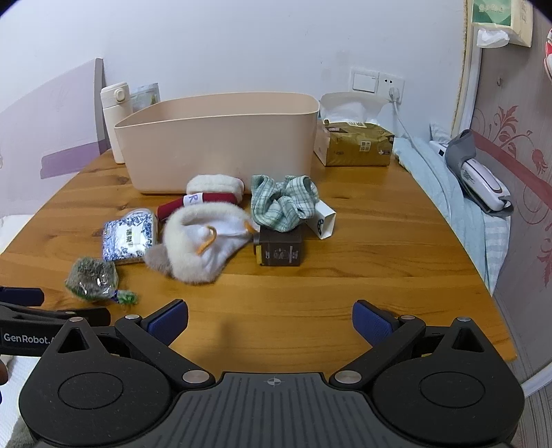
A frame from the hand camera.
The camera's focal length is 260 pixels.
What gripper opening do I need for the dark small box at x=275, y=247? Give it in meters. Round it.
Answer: The dark small box at x=275, y=247 is approximately 0.04 meters in width.
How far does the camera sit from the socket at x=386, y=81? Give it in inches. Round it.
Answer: The camera is separated from the socket at x=386, y=81 by 24 inches.
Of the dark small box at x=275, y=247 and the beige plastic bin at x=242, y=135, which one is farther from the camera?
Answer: Ranking the beige plastic bin at x=242, y=135 and the dark small box at x=275, y=247 by depth, the farther comes out as the beige plastic bin.
